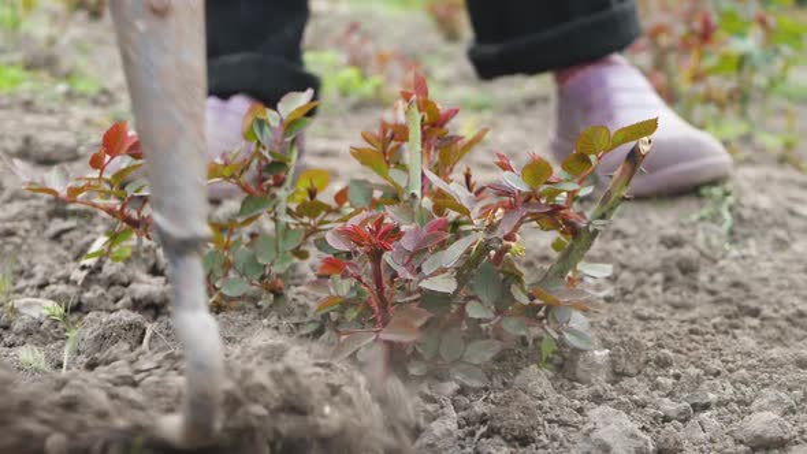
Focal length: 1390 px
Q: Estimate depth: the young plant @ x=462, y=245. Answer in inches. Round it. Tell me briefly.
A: The depth of the young plant @ x=462, y=245 is 45 in.
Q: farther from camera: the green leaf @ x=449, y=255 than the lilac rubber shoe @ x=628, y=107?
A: no
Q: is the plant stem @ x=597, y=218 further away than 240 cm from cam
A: no
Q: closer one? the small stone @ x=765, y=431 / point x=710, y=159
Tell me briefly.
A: Of the small stone @ x=765, y=431 and point x=710, y=159, the camera is closer to the small stone @ x=765, y=431.
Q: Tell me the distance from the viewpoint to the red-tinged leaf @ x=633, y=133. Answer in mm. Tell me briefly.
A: In this image, the depth of the red-tinged leaf @ x=633, y=133 is roughly 1159 mm.
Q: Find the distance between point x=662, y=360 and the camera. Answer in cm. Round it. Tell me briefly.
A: In camera coordinates, point x=662, y=360 has a depth of 132 cm.
